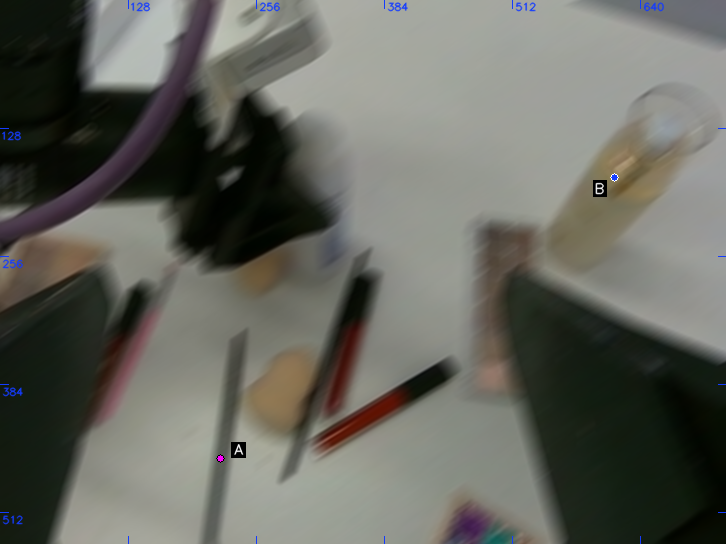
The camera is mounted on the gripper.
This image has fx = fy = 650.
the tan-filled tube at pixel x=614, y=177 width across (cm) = 4
